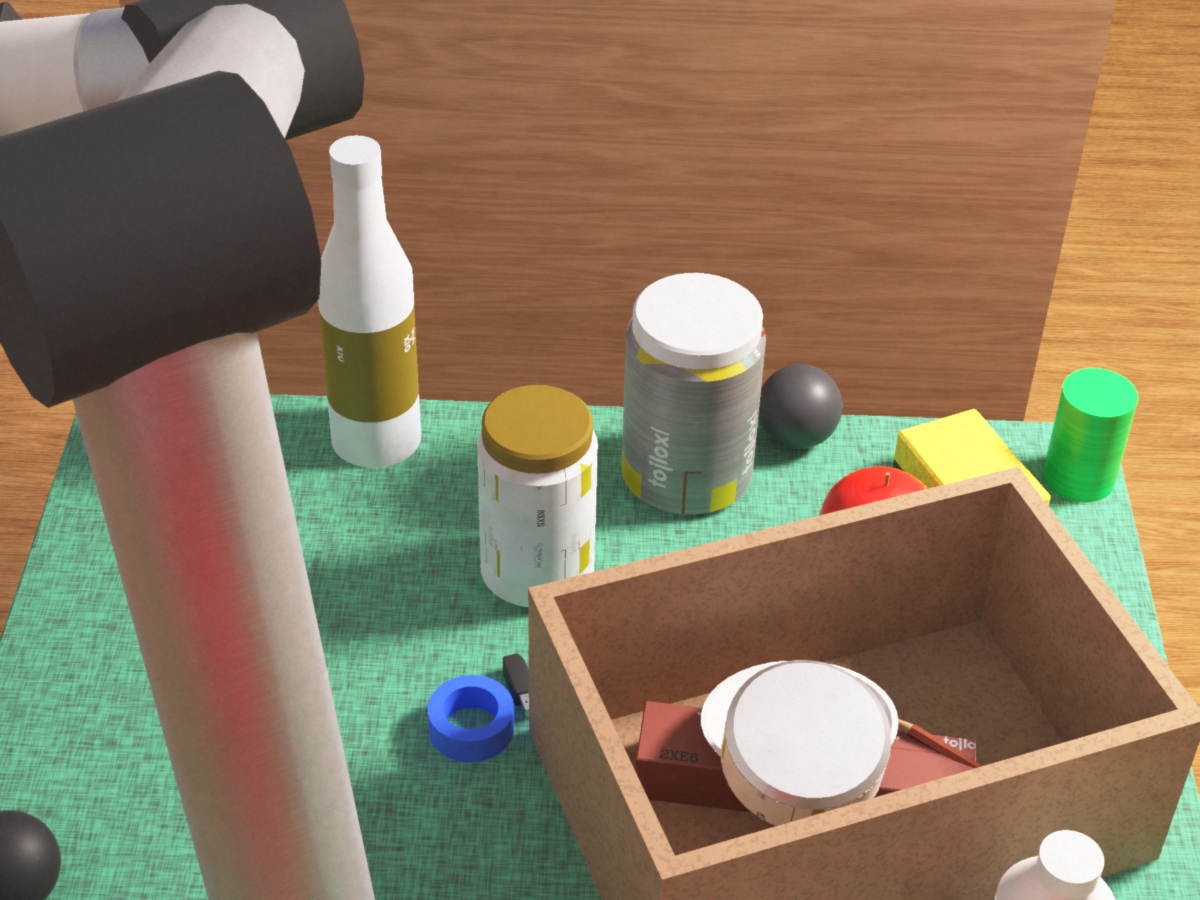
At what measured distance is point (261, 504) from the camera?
667mm

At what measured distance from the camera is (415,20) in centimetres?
148.4

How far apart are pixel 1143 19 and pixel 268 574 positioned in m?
2.90

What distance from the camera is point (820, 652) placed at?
3.941 ft

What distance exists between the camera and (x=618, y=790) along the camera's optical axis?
3.264 feet

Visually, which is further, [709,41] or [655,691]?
[709,41]

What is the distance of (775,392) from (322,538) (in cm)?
30.9

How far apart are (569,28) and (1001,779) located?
28.12 inches

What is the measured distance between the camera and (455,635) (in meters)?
1.22

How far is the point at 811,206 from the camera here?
1.59 meters

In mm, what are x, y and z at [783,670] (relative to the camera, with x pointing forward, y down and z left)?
(1042, 114, -95)

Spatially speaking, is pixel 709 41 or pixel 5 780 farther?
pixel 709 41

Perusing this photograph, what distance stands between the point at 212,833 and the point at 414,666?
470 millimetres

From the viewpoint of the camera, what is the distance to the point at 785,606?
3.807ft

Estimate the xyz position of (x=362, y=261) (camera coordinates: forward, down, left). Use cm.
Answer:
(122.6, -11.5, 14.5)

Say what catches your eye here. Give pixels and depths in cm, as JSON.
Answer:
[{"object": "ball", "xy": [800, 406], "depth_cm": 131.3}, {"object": "cylinder", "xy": [1089, 434], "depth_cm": 128.1}]

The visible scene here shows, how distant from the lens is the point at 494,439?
1.16m

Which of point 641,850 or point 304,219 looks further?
point 641,850
